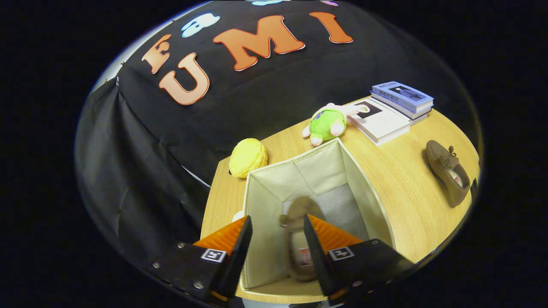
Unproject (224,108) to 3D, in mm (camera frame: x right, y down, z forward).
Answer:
(-278, -305, 656)

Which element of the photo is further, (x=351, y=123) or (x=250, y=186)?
(x=351, y=123)

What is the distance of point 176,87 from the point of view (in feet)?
1.696

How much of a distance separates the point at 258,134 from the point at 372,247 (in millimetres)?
778

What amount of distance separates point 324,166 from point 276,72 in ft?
1.806

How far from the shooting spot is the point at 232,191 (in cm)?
52.8

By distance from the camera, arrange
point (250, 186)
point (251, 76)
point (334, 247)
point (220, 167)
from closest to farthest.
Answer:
1. point (334, 247)
2. point (250, 186)
3. point (251, 76)
4. point (220, 167)

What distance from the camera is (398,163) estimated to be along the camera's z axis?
0.278m

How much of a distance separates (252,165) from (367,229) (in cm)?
41.6

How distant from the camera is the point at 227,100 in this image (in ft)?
2.041

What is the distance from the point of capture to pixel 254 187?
28.1 centimetres

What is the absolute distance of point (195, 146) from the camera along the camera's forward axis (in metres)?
0.825

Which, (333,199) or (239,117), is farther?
(239,117)

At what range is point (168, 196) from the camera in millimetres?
683

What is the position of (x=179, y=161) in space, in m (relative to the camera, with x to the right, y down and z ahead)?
(-0.720, 0.019, 0.851)

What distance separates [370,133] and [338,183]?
224 millimetres

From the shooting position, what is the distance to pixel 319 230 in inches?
4.05

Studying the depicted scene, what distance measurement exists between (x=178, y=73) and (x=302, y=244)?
3.184 feet

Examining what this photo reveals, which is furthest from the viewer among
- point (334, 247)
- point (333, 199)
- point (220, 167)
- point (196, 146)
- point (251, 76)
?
point (196, 146)

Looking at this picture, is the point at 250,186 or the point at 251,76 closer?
the point at 250,186

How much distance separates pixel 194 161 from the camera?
92.1cm

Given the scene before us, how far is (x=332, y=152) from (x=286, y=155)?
0.954 feet

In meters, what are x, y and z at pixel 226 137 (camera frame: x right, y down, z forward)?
(-0.303, -0.153, 0.786)
